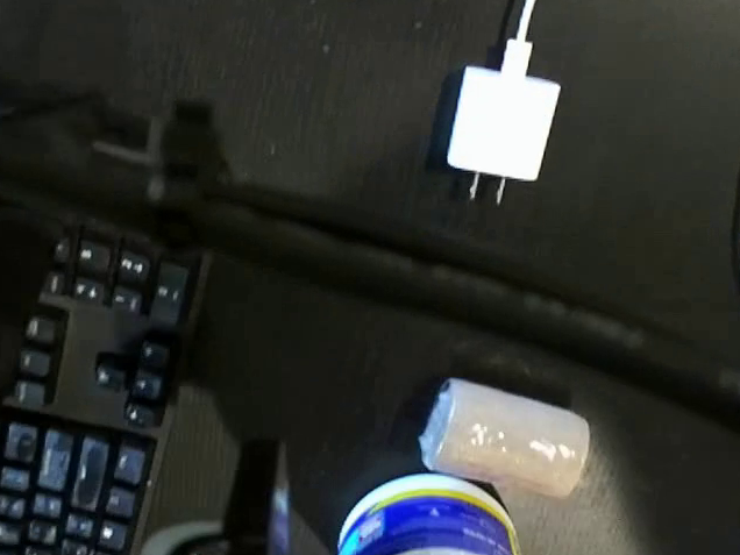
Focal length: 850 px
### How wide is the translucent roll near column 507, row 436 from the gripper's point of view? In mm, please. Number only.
48

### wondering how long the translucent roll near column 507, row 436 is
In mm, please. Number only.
84

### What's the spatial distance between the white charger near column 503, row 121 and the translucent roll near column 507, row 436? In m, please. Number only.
0.154

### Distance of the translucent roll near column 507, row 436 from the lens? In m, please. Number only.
0.436

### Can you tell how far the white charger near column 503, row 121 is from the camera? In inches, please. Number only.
15.4

